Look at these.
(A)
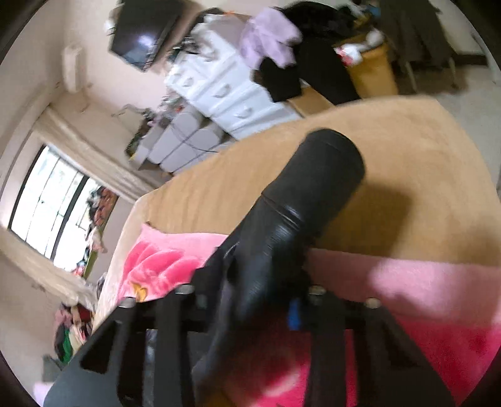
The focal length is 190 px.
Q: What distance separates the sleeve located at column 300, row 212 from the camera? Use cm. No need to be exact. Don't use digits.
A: eight centimetres
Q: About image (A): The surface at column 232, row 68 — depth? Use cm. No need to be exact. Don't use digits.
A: seventy-eight centimetres
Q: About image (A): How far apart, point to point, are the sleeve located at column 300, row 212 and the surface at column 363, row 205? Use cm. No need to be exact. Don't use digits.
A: eight centimetres
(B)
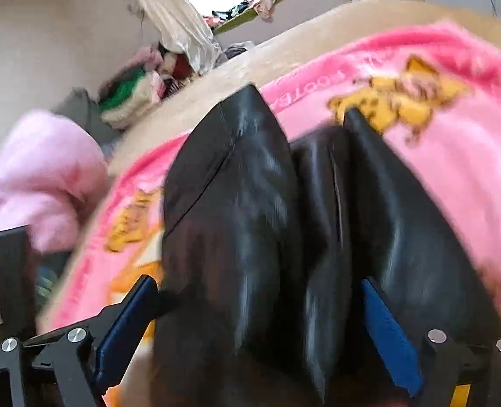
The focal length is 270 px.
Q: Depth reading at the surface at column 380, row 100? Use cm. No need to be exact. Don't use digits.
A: thirty-four centimetres
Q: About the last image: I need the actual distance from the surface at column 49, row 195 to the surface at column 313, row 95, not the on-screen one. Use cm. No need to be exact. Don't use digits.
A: eighty-five centimetres
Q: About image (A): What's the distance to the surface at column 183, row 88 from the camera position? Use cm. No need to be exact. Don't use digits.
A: one hundred one centimetres
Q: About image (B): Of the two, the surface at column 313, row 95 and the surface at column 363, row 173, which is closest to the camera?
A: the surface at column 363, row 173
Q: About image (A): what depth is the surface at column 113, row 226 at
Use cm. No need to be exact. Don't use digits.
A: two hundred twenty-three centimetres
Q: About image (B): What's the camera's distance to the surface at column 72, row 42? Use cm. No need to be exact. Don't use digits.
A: two hundred three centimetres
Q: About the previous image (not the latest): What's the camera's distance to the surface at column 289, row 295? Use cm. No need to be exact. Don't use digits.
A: nine centimetres
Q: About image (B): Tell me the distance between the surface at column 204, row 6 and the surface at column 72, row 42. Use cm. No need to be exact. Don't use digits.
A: one hundred fifty-eight centimetres
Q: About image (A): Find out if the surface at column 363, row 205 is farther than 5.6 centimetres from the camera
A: yes
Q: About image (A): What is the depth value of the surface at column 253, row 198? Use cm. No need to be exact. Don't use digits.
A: twenty-three centimetres
